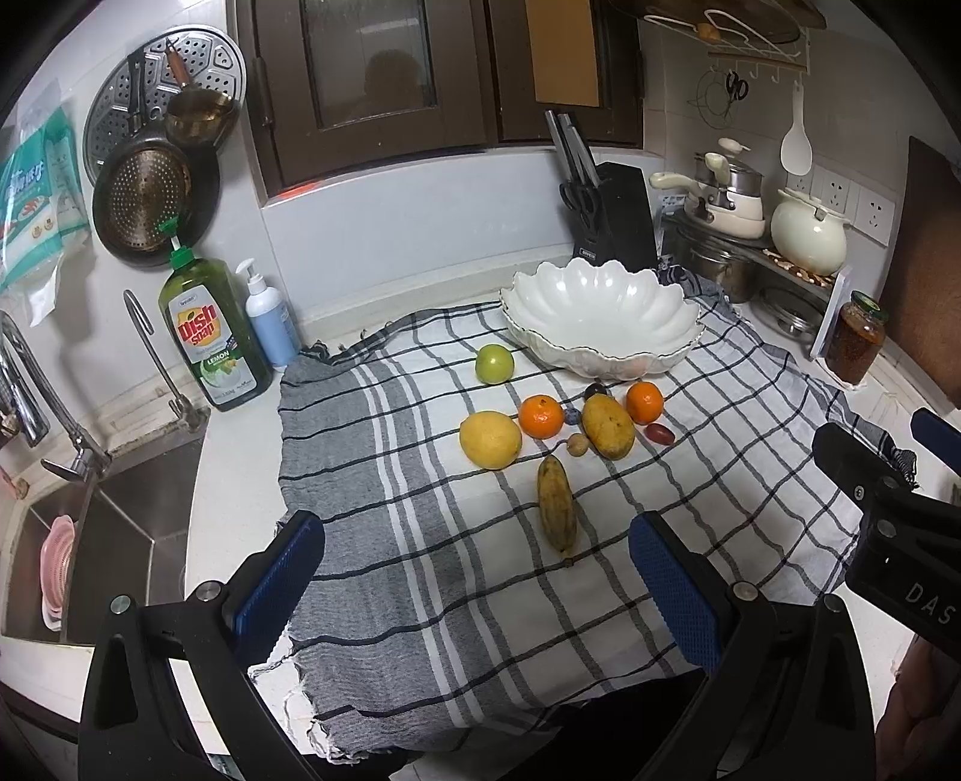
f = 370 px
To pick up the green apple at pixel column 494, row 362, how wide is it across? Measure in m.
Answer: About 0.048 m
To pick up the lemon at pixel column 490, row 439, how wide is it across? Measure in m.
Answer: About 0.059 m
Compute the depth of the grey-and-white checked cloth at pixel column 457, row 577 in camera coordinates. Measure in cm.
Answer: About 28.5 cm
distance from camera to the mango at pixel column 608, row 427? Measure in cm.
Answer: About 35.0 cm
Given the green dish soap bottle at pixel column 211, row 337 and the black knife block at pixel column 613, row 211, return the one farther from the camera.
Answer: The black knife block
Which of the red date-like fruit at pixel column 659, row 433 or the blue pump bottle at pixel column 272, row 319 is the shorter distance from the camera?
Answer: The red date-like fruit
